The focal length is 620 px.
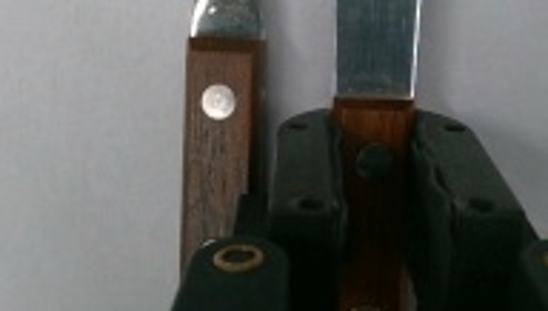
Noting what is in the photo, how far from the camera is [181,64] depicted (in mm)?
111

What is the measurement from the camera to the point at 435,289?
0.252ft

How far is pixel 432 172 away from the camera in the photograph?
80 millimetres

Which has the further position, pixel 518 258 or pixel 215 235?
pixel 215 235

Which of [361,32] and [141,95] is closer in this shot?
[361,32]

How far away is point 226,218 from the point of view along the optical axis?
104 millimetres

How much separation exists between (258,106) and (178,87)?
1.7 centimetres

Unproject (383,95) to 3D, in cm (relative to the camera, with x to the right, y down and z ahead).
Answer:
(1.6, -0.9, 9.0)

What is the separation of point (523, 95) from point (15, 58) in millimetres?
92

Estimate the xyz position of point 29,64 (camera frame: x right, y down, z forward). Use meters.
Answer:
(-0.045, -0.017, 0.116)

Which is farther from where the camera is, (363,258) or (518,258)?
(363,258)

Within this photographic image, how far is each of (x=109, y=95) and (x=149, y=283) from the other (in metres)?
0.037

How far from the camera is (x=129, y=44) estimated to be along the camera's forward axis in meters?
0.112

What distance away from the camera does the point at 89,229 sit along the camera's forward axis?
0.121 metres

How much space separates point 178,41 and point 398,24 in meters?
0.042

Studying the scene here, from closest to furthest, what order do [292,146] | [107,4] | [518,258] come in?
1. [518,258]
2. [292,146]
3. [107,4]

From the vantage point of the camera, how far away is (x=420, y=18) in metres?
0.095

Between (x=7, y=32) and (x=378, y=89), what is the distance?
7.0 centimetres

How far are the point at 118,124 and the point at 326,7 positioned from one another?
4.4 centimetres

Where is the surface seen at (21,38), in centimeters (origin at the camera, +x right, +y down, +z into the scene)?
(-4.6, -2.2, 11.5)

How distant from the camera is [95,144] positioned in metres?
0.117

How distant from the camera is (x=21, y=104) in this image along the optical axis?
0.118 meters

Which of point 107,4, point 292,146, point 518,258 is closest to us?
point 518,258
